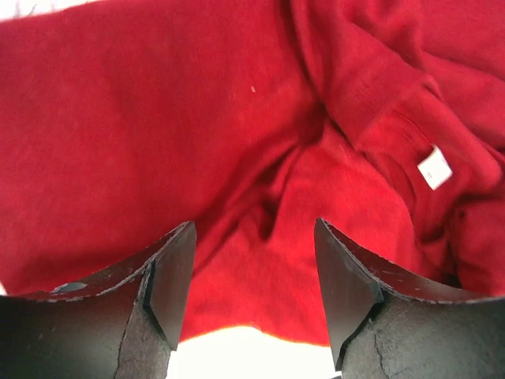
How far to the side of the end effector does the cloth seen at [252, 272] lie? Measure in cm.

0.1 cm left

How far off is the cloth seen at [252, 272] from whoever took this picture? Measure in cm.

20.6 cm

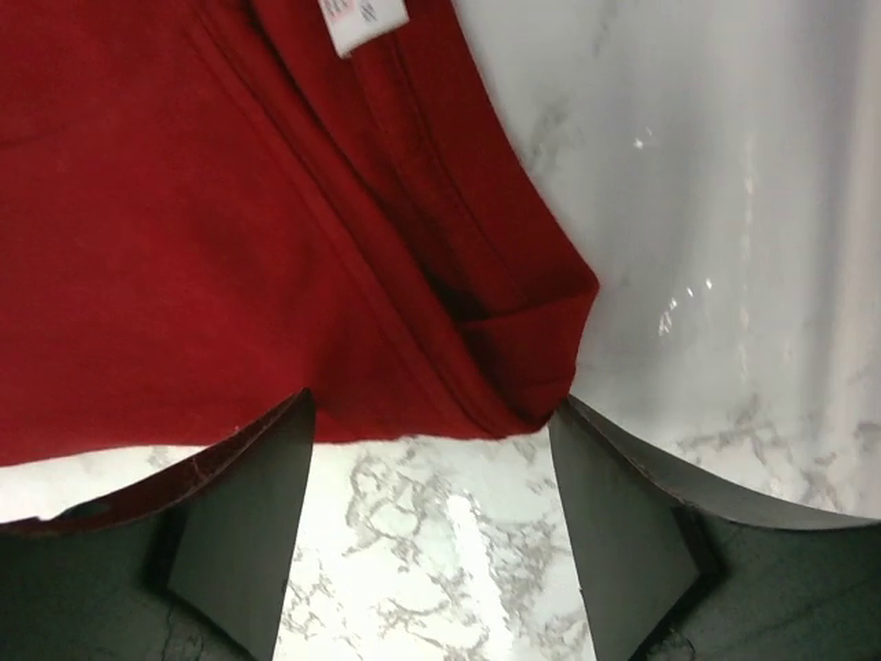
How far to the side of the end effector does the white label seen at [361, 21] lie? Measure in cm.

1.4 cm left

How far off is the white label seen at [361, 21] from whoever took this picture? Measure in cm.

11.0 cm

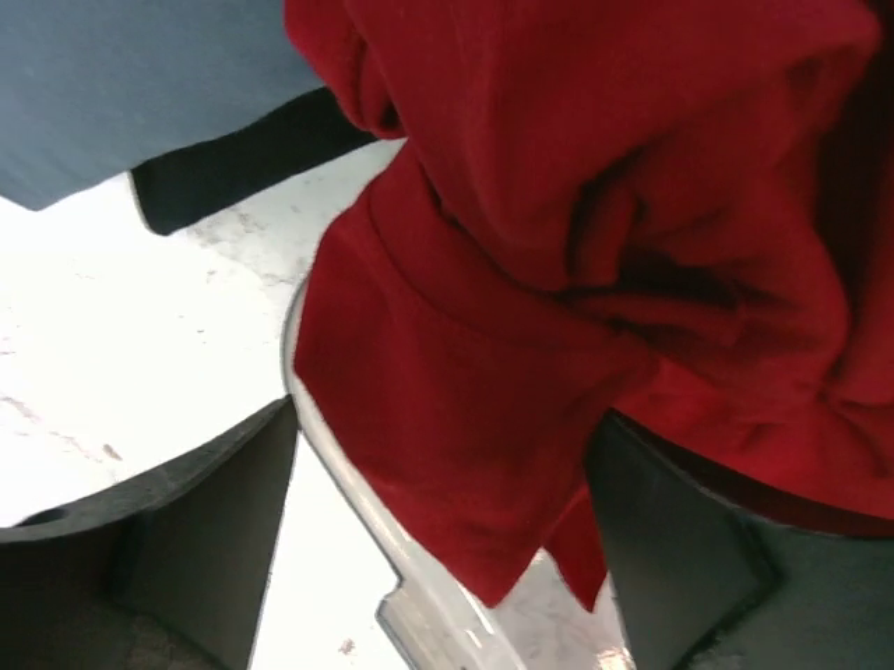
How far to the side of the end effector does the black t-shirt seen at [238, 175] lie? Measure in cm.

7.9 cm left

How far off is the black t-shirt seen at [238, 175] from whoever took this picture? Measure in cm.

21.4 cm

